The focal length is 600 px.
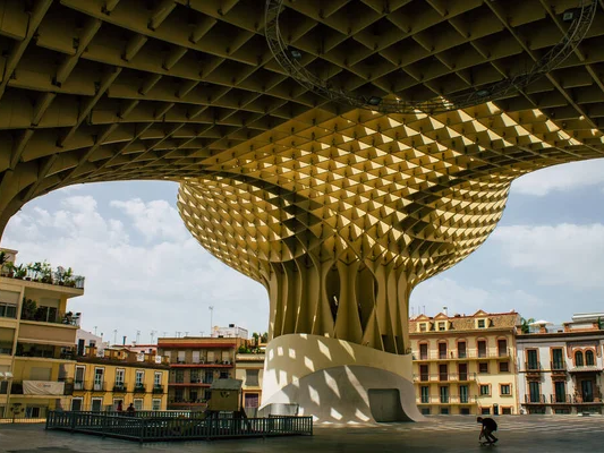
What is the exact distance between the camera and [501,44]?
2037 cm

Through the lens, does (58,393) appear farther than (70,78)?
Yes

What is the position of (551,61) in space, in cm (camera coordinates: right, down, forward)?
(813, -537, 1942)

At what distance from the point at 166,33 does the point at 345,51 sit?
6760 millimetres

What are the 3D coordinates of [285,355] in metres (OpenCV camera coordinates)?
(-1.20, 9.15, 42.82)

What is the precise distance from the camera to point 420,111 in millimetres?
27543

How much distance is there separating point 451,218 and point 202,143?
2212 centimetres

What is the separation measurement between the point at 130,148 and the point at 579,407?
213 feet

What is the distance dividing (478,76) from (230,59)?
9359mm

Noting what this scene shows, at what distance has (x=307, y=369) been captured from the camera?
1620 inches

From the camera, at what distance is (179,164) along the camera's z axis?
3182 centimetres

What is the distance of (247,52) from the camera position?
20827 mm

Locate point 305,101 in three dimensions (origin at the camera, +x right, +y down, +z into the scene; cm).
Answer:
(15, -545, 2614)

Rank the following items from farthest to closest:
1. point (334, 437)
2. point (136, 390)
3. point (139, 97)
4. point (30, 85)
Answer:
point (136, 390), point (334, 437), point (139, 97), point (30, 85)

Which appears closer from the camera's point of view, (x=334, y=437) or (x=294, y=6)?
(x=294, y=6)

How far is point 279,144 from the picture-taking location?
32.4 metres

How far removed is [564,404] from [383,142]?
54.3 m

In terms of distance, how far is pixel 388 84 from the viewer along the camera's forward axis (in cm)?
2398

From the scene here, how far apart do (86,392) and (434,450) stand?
48.7 m

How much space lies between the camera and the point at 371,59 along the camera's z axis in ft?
75.1

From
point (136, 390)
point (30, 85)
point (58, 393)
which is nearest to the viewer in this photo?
point (30, 85)

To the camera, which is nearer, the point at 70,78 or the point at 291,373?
the point at 70,78

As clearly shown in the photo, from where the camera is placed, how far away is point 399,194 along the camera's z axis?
3984 cm
